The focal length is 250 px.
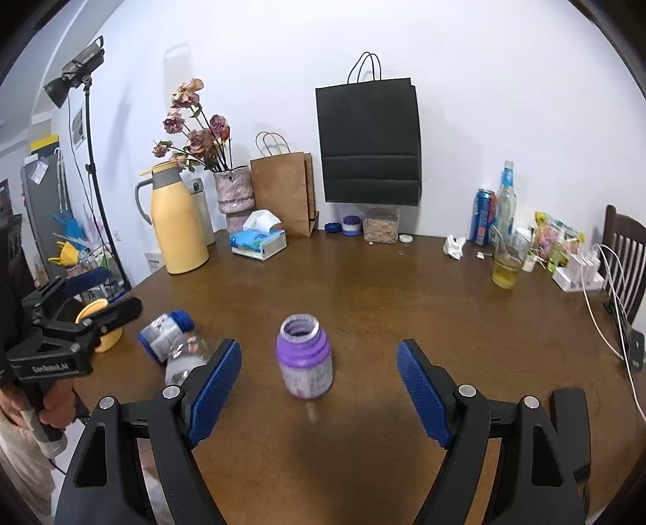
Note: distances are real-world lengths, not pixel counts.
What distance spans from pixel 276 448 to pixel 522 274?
64.4 cm

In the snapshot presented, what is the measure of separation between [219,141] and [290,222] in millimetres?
345

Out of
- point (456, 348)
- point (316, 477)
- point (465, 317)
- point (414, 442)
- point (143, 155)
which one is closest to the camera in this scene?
point (316, 477)

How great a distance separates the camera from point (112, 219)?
1.277 meters

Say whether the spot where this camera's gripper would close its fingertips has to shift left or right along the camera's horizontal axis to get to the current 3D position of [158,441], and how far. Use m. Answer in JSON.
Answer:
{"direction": "left", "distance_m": 0.048}

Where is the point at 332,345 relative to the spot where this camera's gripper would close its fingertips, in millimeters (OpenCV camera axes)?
(20, 72, 236)

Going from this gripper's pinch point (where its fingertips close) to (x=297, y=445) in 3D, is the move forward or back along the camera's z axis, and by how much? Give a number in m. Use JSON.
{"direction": "forward", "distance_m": 0.099}

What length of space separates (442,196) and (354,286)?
41.3 centimetres

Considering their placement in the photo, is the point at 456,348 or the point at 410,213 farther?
the point at 410,213

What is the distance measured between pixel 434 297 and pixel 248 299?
370mm

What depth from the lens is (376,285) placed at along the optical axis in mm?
499

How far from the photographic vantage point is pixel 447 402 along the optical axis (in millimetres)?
68

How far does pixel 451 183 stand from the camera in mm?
614

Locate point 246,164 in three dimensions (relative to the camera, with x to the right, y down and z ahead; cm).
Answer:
(-25.6, -38.5, 79.1)

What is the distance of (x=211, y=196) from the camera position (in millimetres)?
869

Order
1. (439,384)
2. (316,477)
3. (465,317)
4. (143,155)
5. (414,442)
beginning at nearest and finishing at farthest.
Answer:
(439,384), (316,477), (414,442), (465,317), (143,155)

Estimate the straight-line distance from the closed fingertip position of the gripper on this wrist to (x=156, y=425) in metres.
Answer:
0.092

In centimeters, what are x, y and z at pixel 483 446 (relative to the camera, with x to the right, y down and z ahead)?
(4.7, 4.9, 4.6)

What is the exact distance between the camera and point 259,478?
19.0 centimetres

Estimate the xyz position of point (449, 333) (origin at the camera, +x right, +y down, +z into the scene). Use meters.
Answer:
(0.213, 0.098, 0.355)

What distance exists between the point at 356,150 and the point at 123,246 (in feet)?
5.545

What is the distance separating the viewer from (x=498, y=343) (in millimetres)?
313

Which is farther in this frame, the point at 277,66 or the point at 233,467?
the point at 277,66

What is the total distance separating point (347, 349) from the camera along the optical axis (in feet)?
1.167

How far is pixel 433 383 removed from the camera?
3.03 inches

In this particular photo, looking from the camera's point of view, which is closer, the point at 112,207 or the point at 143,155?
the point at 143,155

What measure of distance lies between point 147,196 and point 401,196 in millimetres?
1229
